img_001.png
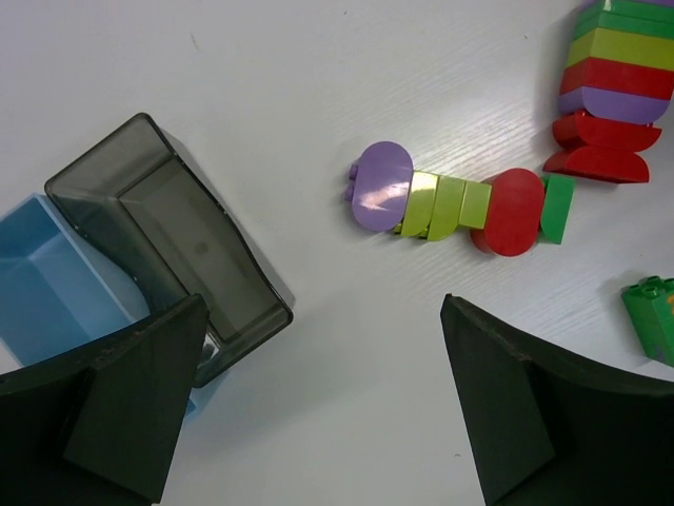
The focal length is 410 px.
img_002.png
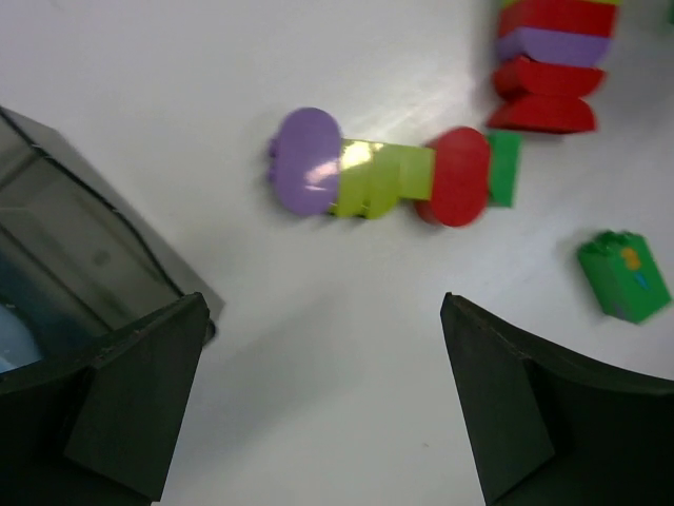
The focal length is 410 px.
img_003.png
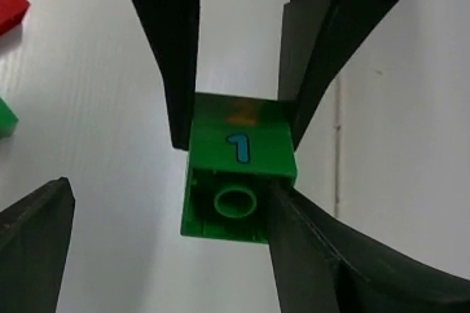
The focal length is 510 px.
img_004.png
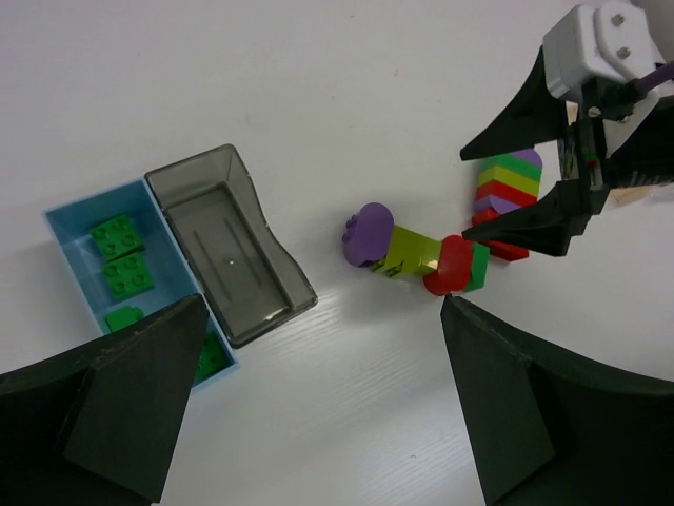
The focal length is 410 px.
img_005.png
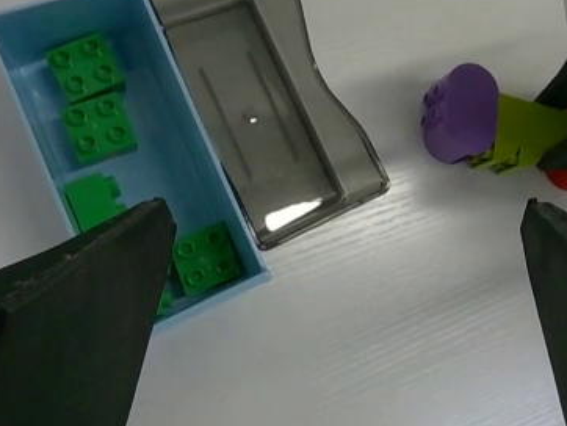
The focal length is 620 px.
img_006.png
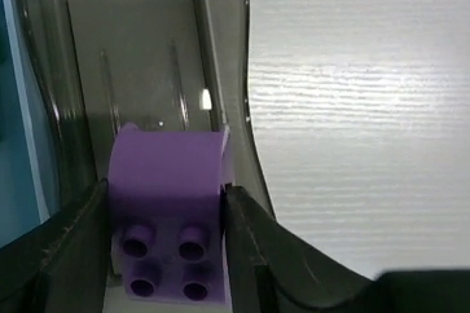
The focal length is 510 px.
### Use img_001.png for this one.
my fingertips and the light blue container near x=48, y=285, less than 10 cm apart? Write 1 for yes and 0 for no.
0

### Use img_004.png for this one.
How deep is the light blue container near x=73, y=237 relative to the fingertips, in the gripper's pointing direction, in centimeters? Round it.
Something like 15 cm.

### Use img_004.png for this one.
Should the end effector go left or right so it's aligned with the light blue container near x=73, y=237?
Left!

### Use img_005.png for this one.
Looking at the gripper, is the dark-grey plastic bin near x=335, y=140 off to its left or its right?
Going by the photo, left.

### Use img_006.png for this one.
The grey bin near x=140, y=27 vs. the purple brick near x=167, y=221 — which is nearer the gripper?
That would be the purple brick.

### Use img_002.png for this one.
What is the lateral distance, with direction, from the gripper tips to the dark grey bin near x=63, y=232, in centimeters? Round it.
About 17 cm left.

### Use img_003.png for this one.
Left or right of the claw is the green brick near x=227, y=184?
Right!

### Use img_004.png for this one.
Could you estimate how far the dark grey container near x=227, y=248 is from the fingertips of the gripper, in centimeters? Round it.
Looks like 27 cm.

